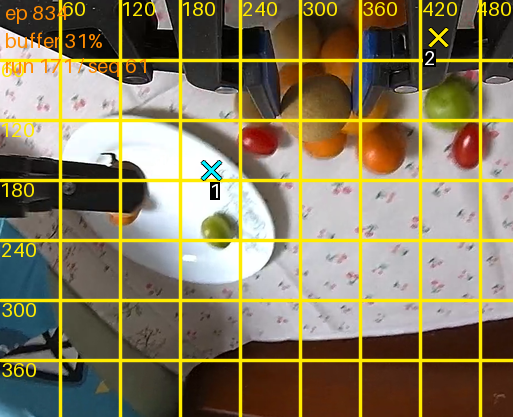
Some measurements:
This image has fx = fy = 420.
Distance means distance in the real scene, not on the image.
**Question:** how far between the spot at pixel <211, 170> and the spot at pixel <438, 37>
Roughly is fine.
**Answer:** Estimated: 25 cm.

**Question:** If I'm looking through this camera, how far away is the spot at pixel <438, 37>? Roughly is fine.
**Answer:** Approximately 7 cm.

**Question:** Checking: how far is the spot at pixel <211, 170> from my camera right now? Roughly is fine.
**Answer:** I'd say 31 cm.

